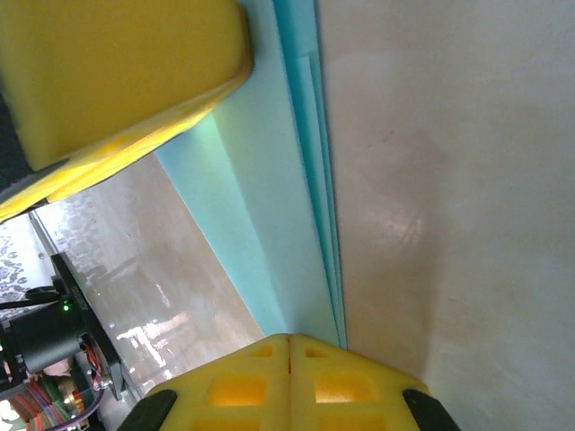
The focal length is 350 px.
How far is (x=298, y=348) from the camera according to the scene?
8.0 cm

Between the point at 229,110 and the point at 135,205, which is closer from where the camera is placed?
the point at 229,110

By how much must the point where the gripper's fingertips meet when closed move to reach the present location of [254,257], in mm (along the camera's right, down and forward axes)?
(-10, -25, 2)

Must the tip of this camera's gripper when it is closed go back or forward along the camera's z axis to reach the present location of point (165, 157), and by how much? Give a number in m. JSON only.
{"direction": "forward", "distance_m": 0.025}

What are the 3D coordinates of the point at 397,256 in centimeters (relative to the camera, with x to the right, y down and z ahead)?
(1.9, 0.6, 6.2)

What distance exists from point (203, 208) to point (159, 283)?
76 millimetres

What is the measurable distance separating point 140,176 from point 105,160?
83mm

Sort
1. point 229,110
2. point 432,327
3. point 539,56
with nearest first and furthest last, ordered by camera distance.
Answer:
point 539,56
point 432,327
point 229,110

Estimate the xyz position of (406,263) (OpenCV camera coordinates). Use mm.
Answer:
(20, 8, 61)

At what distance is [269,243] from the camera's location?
0.290 ft

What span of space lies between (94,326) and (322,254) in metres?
0.368

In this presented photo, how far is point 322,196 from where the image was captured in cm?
7.1

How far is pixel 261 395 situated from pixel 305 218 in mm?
37

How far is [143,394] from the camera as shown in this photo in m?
0.293

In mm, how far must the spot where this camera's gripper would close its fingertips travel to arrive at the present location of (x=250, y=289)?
21

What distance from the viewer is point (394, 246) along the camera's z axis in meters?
0.062

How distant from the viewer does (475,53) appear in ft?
0.144

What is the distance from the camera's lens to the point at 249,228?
0.093m

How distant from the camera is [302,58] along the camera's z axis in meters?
0.064

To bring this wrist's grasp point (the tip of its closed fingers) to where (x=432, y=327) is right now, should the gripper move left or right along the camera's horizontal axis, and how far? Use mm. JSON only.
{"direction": "right", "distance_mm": 24}

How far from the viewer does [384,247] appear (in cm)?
6.4

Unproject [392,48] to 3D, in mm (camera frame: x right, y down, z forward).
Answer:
(15, -25, 52)

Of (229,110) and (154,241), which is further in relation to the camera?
(154,241)

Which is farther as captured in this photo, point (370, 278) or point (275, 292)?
point (275, 292)

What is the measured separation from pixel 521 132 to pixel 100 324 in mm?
409

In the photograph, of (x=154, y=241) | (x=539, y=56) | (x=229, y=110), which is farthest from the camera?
(x=154, y=241)

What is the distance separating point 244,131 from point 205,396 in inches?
2.17
